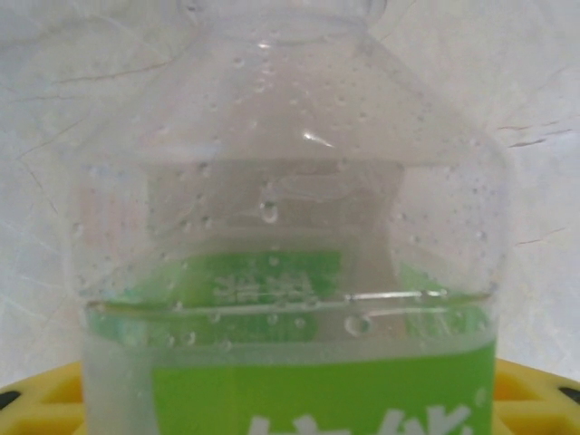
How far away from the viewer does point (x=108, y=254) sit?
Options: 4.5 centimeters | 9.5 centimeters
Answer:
9.5 centimeters
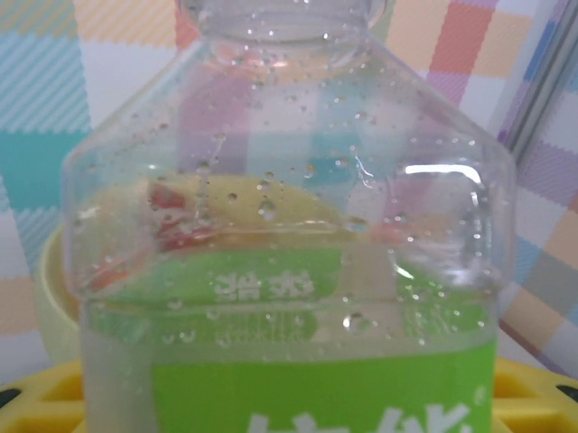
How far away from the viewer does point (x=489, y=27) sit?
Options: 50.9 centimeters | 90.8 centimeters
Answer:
50.9 centimeters
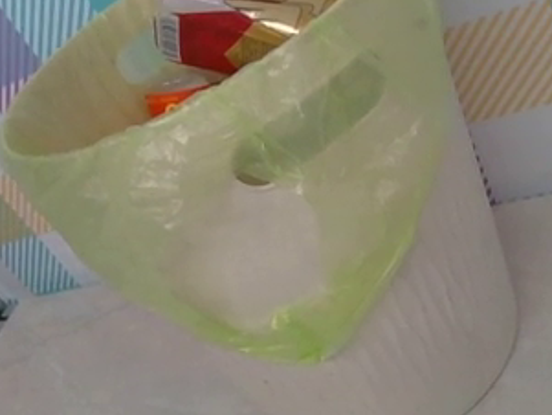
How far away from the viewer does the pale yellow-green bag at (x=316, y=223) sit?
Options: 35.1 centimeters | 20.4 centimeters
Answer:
35.1 centimeters
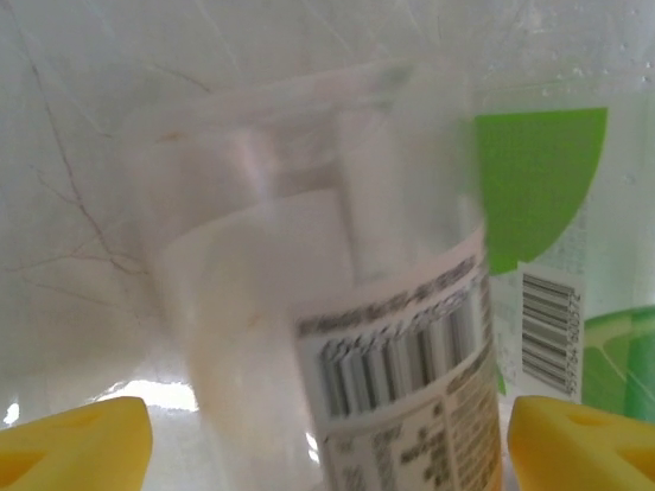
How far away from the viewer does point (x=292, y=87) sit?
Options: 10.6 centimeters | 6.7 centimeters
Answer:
10.6 centimeters
